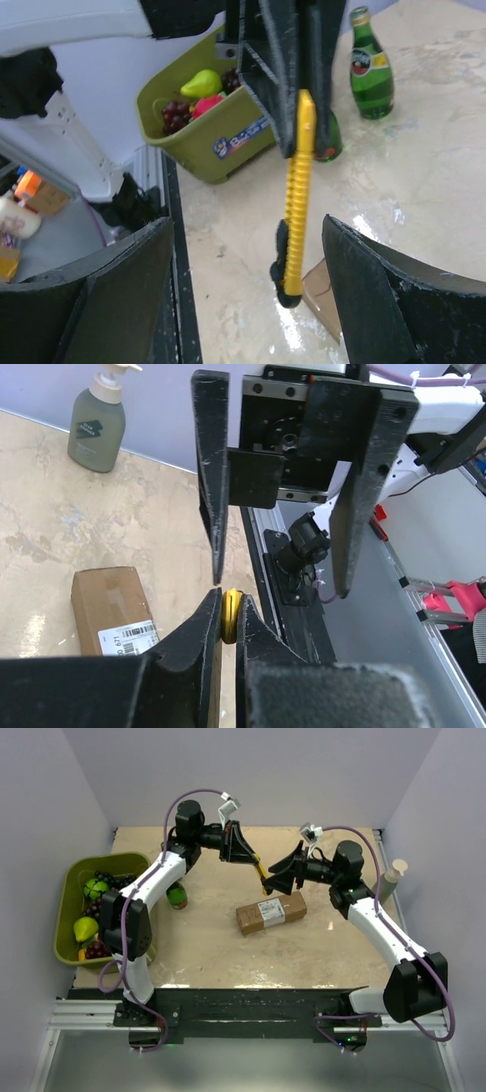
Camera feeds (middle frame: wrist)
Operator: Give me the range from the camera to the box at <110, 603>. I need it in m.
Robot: ~0.357 metres
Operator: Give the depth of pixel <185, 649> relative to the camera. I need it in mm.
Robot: ~78 millimetres
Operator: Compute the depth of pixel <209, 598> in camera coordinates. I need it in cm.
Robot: ~12.8 centimetres
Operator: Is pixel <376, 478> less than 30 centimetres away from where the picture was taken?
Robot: Yes
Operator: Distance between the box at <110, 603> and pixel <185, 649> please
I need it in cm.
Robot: ~31.9 centimetres
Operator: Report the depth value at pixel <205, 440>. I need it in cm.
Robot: ~17.5 centimetres
